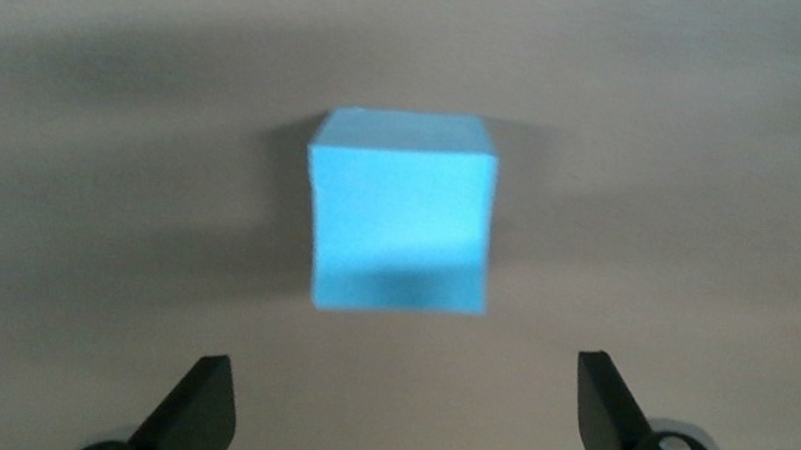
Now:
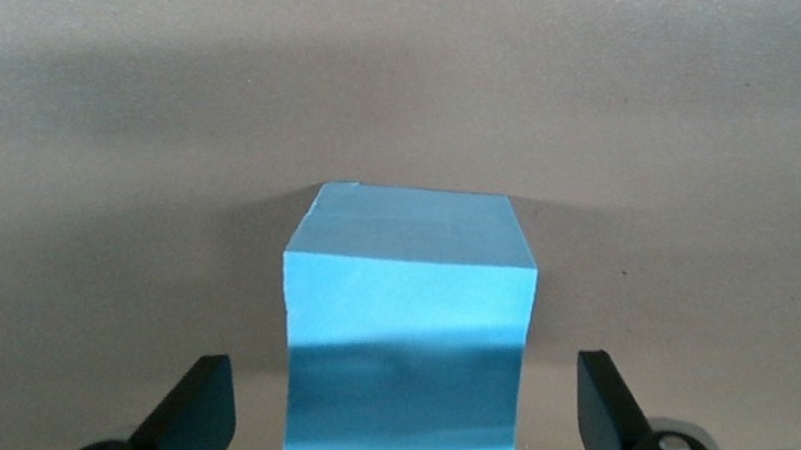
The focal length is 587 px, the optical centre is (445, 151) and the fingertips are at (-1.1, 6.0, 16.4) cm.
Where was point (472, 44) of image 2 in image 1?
out of view
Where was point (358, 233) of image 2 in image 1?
[364, 136]
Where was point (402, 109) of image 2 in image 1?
[394, 49]
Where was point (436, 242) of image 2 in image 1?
[423, 142]
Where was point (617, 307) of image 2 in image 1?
[569, 204]
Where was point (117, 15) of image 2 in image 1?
out of view
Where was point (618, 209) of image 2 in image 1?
[568, 127]
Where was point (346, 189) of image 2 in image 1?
[353, 112]
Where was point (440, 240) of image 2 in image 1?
[426, 141]
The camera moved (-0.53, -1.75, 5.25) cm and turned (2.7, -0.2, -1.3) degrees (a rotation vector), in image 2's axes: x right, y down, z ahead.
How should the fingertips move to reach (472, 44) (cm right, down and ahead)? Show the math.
Match in image 1: out of view, so can't triangulate
Estimated depth ≈ 18.5 cm
Right of the camera = (x - centre x) × depth / focal length = (472 - 445) × 18.5 / 587 = 0.9 cm
Down from the camera = (y - centre y) × depth / focal length = (44 - 151) × 18.5 / 587 = -3.4 cm
From the fingertips = (right, down, depth) - fingertips = (0.9, -3.4, 18.5) - (-1.1, 6.0, 16.4) = (2.0, -9.4, 2.1) cm
Between the fingers? no
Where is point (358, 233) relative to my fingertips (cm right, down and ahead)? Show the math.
Match in image 1: (364, 136)
Lens distortion: small
Without the rotation = (364, 136) rotated by (-2.7, 0.2, 1.3) degrees = (366, 162)
Shift in y = 162 - 233 = -71 px
Pixels from centre = 162 - 151 = 11 px
Depth = (focal length × move down - pixels from centre × move ahead) / shift = (587 × (-1.75) - 11 × 5.25) / (-71) = (-1027.25 - 57.75) / (-71) = -1085 / (-71) = 15.3 cm
Right of the camera = (x - centre x) × depth / focal length = (358 - 445) × 15.3 / 587 = -2.3 cm
Down from the camera = (y - centre y) × depth / focal length = (233 - 151) × 15.3 / 587 = 2.1 cm
From the fingertips = (right, down, depth) - fingertips = (-2.3, 2.1, 15.3) - (-1.1, 6.0, 16.4) = (-1.2, -3.9, -1.1) cm
Between the fingers? no
